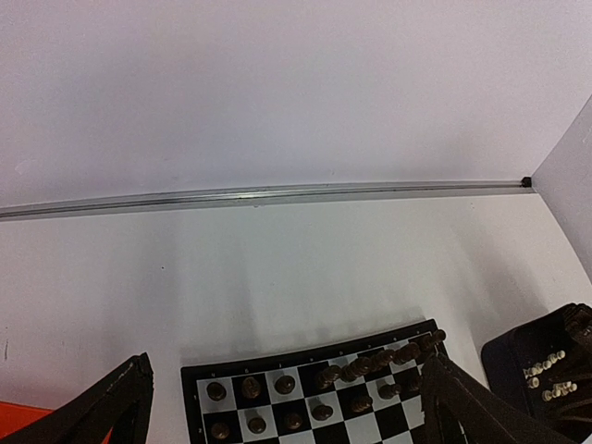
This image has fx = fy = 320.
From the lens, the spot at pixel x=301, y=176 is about 45.8 centimeters away.
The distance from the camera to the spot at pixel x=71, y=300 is 29.2 centimeters.
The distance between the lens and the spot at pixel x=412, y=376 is 28.3 centimeters.
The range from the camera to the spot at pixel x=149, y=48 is 26.4 centimeters.
